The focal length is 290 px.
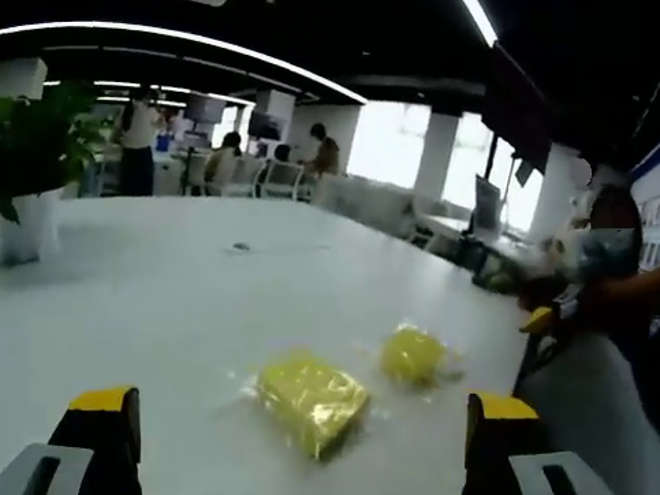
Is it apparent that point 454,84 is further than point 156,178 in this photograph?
Yes

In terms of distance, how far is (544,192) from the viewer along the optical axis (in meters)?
3.497

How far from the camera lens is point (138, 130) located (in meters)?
2.069

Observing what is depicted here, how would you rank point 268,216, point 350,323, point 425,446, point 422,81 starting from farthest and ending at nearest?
point 422,81
point 268,216
point 350,323
point 425,446

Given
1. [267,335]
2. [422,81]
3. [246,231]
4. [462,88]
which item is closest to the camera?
[267,335]

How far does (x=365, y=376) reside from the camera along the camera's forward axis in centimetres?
31.9

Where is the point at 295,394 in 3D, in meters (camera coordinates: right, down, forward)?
(-0.026, 0.120, 0.215)

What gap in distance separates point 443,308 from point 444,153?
4917mm

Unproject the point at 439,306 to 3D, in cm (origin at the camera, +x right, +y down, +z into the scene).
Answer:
(23.4, 12.4, 57.8)

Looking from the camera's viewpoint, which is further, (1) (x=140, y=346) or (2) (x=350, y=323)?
(2) (x=350, y=323)

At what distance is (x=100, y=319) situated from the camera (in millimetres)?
266

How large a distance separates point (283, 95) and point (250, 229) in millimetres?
6237

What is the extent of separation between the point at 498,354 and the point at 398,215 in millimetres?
917

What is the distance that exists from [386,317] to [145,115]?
2.727 m

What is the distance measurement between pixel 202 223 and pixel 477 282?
830mm

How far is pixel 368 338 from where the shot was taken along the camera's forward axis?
40.2 cm

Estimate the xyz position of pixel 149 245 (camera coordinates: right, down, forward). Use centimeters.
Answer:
(-36.9, -0.7, 51.3)

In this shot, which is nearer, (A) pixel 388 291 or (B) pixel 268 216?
(A) pixel 388 291

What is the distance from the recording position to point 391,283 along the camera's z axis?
2.113ft

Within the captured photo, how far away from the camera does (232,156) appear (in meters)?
2.656

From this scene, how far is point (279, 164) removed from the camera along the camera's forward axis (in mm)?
3240

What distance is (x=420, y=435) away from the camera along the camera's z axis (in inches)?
9.42

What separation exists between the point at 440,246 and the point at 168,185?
2830 mm
